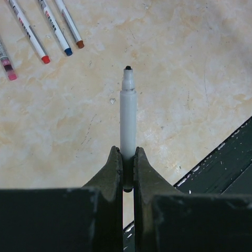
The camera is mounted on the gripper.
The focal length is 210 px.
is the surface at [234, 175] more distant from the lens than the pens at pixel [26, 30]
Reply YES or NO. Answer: YES
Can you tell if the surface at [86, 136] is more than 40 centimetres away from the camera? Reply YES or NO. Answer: NO
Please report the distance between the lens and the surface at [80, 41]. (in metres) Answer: 0.296 metres
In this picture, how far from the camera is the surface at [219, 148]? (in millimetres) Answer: 353 millimetres
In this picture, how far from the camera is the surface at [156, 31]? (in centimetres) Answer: 34.1 centimetres
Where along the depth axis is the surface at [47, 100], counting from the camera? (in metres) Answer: 0.286 metres
